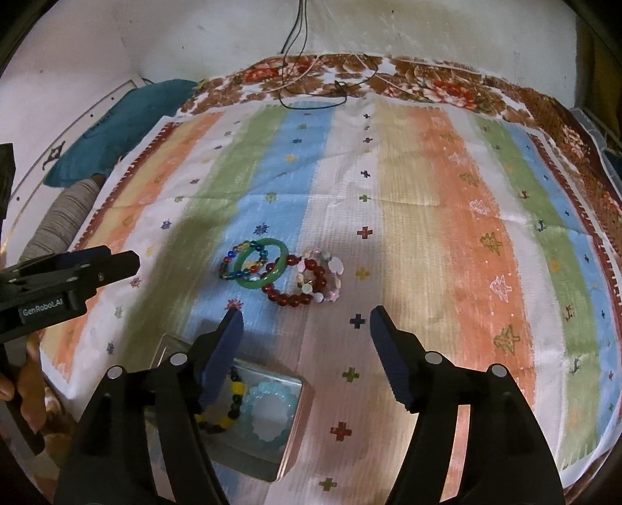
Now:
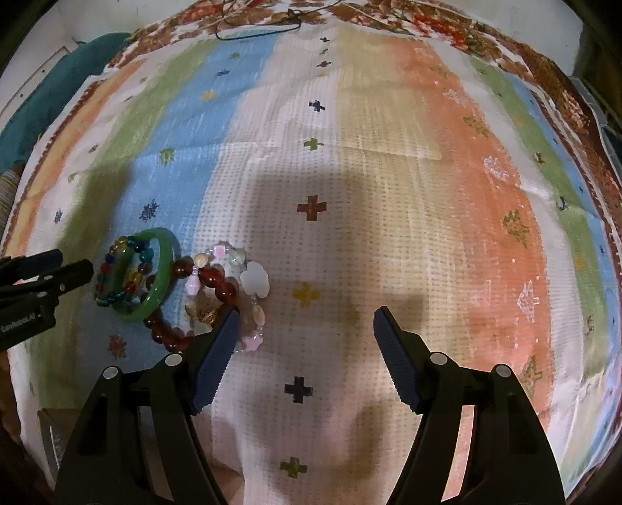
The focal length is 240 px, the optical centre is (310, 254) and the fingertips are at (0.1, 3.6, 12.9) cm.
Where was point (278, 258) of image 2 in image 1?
[347, 256]
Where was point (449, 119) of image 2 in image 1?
[448, 177]
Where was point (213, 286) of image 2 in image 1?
[311, 269]
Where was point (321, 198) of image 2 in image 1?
[369, 227]
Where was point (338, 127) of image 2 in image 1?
[378, 188]
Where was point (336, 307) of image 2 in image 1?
[378, 279]
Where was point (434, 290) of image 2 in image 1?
[431, 274]
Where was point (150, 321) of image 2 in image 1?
[266, 288]
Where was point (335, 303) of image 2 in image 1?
[378, 277]
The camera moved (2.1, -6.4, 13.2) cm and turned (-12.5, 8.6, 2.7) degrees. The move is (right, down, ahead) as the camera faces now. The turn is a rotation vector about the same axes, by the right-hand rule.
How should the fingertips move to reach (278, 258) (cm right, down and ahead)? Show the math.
In image 1: (347, 256)
Lens distortion: small
Without the rotation = (347, 256) rotated by (12.5, -8.6, -2.7) degrees = (310, 202)
Parallax in y = 202 − 258 = -56 px
Pixels from centre = 202 − 254 = -52 px
Depth = (focal length × move down − pixels from centre × move ahead) / parallax = (240 × (-6.4) − (-52) × 13.2) / (-56) = (-1536 − (-686.4)) / (-56) = -849.6 / (-56) = 15.2 cm
Right of the camera = (x − centre x) × depth / focal length = (278 − 310) × 15.2 / 240 = -2.0 cm
Down from the camera = (y − centre y) × depth / focal length = (258 − 254) × 15.2 / 240 = 0.3 cm
From the fingertips = (right, down, depth) − fingertips = (-2.0, 0.3, 15.2) − (0.1, 3.6, 12.9) = (-2.1, -3.3, 2.3) cm
Would closing now pinch that exact spot? no
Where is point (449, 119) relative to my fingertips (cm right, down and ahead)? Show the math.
In image 1: (448, 177)
Lens distortion: large, but it has little effect on this depth
Without the rotation = (448, 177) rotated by (12.5, -8.6, -2.7) degrees = (409, 116)
Parallax in x = 409 − 449 = -40 px
Pixels from centre = 409 − 310 = 99 px
Depth = (focal length × move right − pixels from centre × move ahead) / parallax = (240 × 2.1 − 99 × 13.2) / (-40) = (504 − 1306.8) / (-40) = -802.8 / (-40) = 20.1 cm
Right of the camera ≈ 15.5 cm
Down from the camera ≈ -14.9 cm
From the fingertips = (right, down, depth) − fingertips = (15.5, -14.9, 20.1) − (0.1, 3.6, 12.9) = (15.4, -18.5, 7.2) cm
Would closing now pinch that exact spot? no
